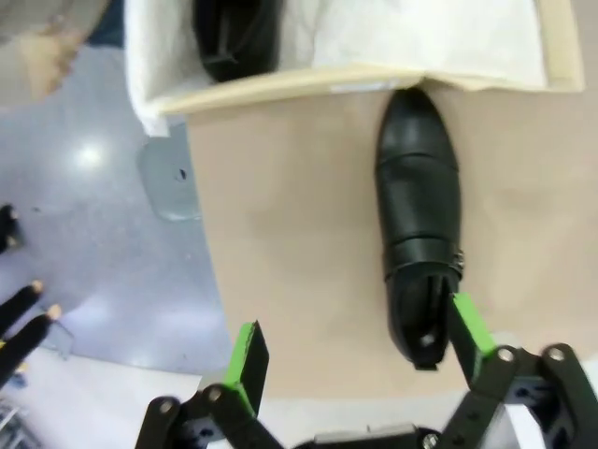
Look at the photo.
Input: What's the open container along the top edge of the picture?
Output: A shoebox lined with white paper
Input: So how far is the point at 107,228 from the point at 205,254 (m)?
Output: 0.54
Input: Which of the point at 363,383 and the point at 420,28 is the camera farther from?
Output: point at 363,383
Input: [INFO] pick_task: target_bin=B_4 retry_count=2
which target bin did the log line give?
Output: B_4
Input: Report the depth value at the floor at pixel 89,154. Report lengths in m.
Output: 1.36
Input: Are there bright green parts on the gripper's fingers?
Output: Yes, both fingers have bright green on them.
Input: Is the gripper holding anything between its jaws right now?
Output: No, the jaws are open
